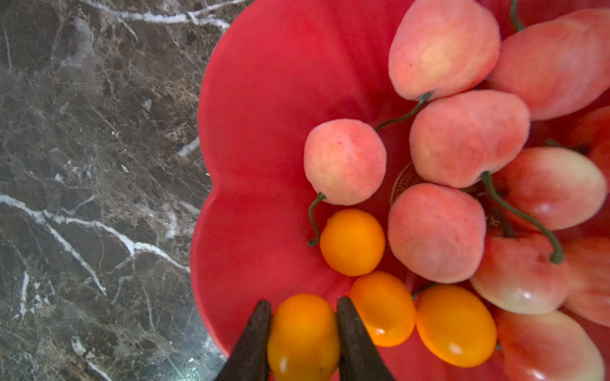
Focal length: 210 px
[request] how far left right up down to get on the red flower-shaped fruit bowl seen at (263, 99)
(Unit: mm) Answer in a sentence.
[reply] I'd say 21 mm left and 78 mm up.
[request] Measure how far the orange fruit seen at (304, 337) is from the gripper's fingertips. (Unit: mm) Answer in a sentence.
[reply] The orange fruit seen at (304, 337) is 16 mm away.
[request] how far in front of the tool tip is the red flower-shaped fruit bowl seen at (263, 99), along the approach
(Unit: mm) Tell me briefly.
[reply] Roughly 49 mm ahead of the tips.
